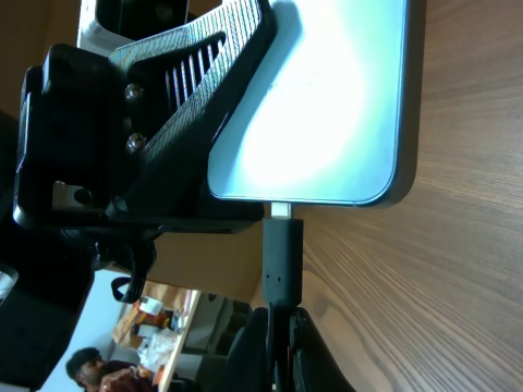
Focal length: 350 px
How far must the arm move sideways so the gripper is aligned with the phone near (x=315, y=146), in cm?
right by 0.8
Tell me how much farther the gripper must advance to line up with the phone near (x=315, y=146). [cm]
0.9
I'd like to know the vertical offset, gripper frame, from my fingers' line to the phone near (x=315, y=146). [cm]
up by 4.7
